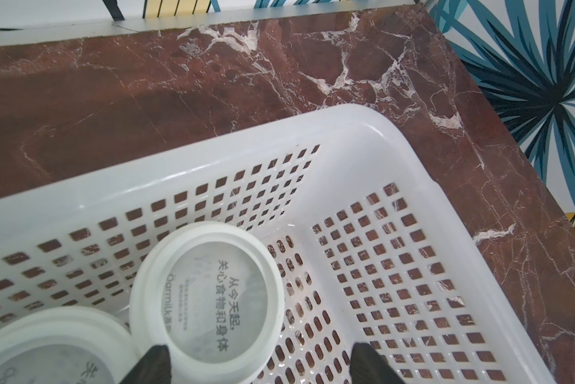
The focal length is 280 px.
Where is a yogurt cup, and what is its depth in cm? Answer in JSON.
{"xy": [207, 307], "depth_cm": 12.8}
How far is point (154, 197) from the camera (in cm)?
11.6
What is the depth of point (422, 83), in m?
0.394
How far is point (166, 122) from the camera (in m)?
0.237
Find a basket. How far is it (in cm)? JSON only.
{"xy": [249, 151], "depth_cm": 13.3}
